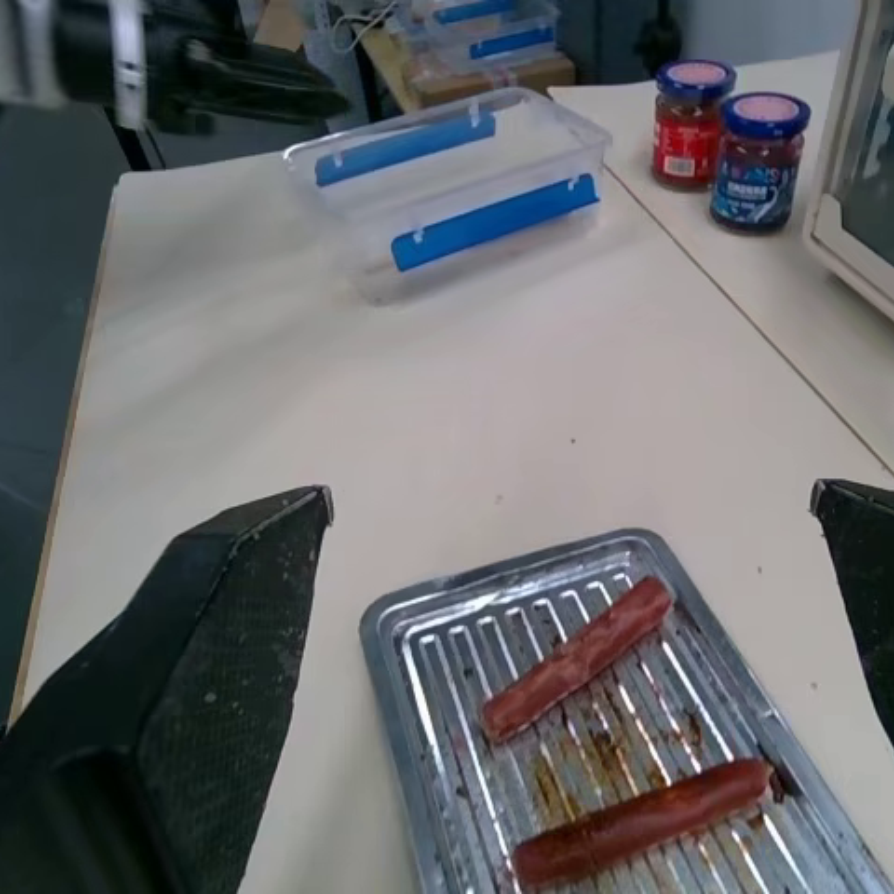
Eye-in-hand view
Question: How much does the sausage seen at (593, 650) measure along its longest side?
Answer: 88 mm

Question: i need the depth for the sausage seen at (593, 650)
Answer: 275 mm

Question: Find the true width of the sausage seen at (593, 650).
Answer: 17 mm

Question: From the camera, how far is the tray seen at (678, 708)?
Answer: 275 mm

